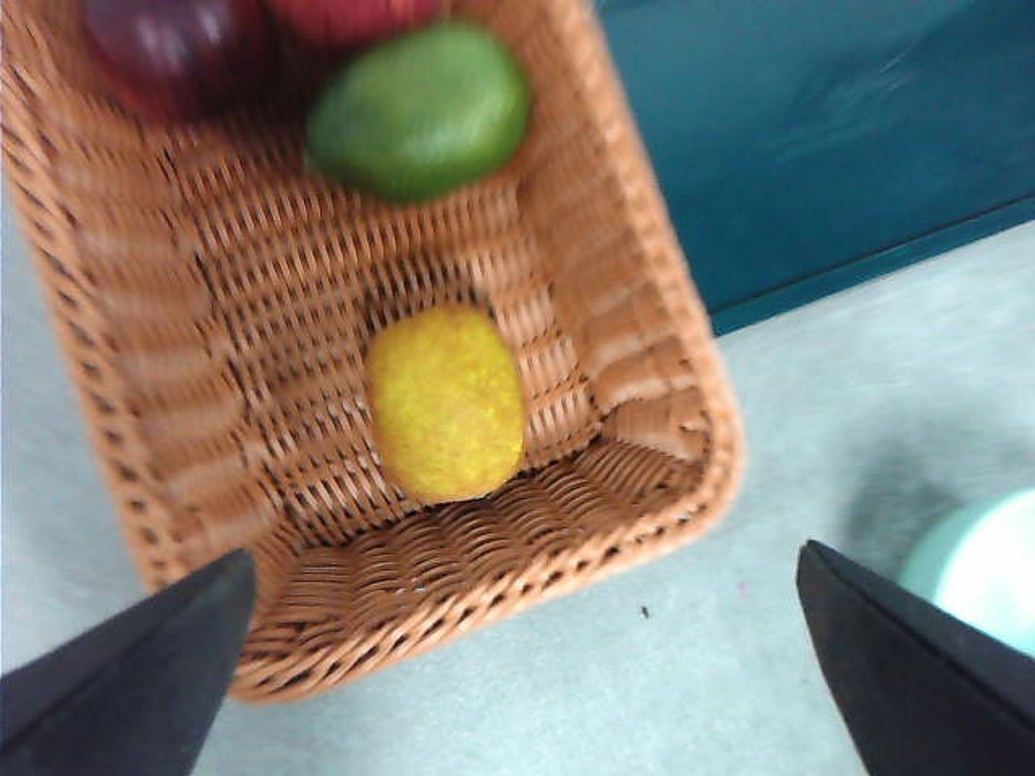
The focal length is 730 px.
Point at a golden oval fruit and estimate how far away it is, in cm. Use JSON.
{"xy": [445, 404], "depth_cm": 24.7}
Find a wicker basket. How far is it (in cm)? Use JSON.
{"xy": [647, 348], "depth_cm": 26.8}
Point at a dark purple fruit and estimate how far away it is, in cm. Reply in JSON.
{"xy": [168, 41], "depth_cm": 23.7}
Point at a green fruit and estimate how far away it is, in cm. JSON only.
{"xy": [421, 109], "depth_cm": 25.1}
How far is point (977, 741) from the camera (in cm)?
8.0
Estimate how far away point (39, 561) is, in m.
0.279
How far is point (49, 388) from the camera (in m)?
0.284
